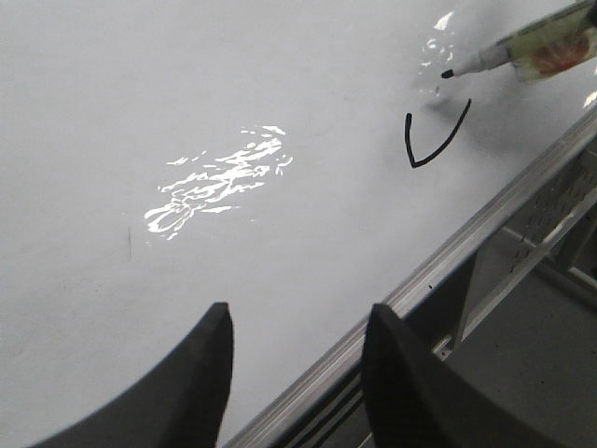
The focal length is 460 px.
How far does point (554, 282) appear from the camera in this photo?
46.67 inches

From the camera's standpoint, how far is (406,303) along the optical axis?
30.5 cm

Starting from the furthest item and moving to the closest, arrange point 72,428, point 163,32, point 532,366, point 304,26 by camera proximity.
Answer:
1. point 532,366
2. point 304,26
3. point 163,32
4. point 72,428

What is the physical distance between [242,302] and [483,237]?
178mm

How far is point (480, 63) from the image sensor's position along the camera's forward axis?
0.906 feet

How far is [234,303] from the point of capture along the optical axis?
0.858 feet

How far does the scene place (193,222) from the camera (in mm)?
251

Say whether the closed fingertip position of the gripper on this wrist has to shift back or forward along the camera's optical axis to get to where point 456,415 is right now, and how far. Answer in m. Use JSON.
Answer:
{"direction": "back", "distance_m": 0.047}

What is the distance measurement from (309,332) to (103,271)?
4.89 inches

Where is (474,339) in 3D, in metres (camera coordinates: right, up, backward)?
(0.424, -0.324, -1.122)

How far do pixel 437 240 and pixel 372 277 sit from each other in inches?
2.24

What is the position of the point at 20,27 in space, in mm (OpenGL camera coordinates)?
(-130, 83, -217)

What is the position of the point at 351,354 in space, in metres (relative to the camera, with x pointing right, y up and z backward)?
(0.033, -0.093, -0.290)

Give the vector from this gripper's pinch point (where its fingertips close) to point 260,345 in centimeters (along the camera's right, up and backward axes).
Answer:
(-2.2, -4.9, -15.3)

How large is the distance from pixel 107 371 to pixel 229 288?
0.239 ft

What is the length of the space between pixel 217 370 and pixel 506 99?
31.9cm

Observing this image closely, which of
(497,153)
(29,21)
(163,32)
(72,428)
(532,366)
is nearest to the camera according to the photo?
(72,428)

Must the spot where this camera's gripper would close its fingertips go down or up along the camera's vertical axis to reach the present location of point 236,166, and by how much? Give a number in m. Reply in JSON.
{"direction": "up", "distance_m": 0.055}

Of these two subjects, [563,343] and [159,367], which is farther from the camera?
[563,343]

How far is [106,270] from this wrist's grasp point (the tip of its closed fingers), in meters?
0.152

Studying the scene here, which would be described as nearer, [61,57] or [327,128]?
[61,57]

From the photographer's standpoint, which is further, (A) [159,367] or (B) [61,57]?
(B) [61,57]

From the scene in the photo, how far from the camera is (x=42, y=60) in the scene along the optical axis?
0.221m

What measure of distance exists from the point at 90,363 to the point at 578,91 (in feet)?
1.288

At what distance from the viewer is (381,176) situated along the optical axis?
0.300m

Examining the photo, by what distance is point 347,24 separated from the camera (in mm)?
288

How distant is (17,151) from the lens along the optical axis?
0.218m
